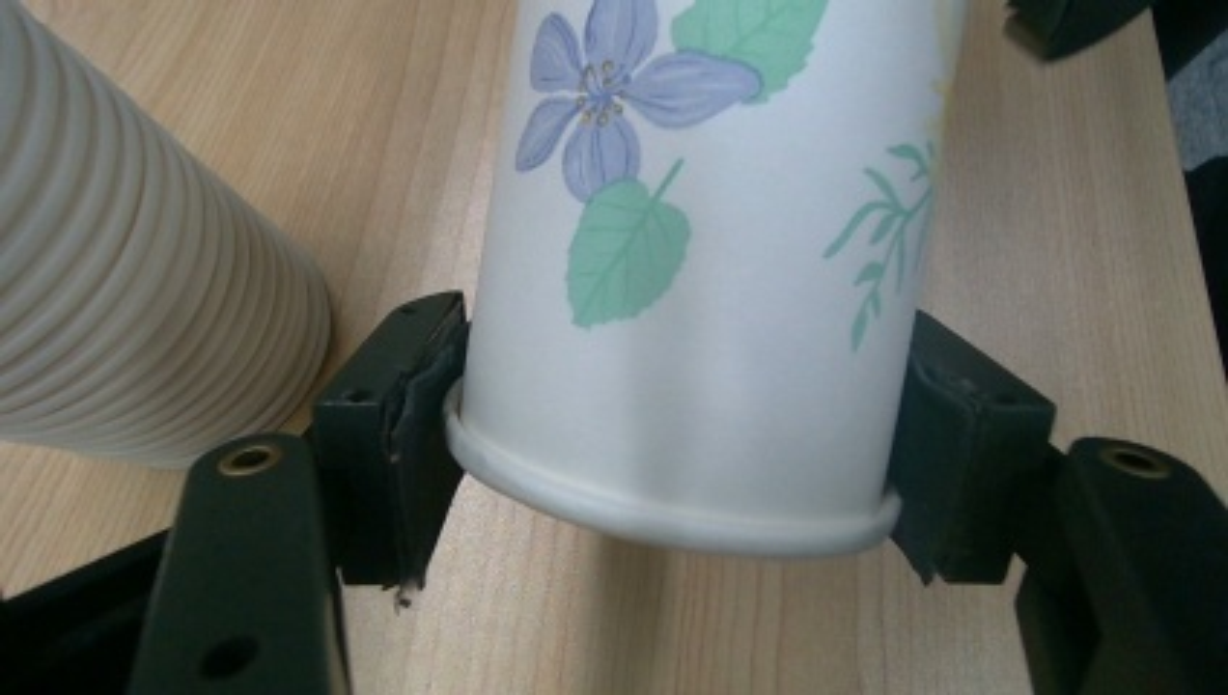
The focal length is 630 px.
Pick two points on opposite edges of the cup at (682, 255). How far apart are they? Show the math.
Actual span ≈ 4.2 cm
Edge pixels: (486, 229), (914, 286)
Apparent span = √((914 - 486)² + (286 - 229)²) = 432 px
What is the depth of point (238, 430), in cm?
15.4
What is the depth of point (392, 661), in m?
0.147
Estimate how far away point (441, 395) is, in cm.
7.7
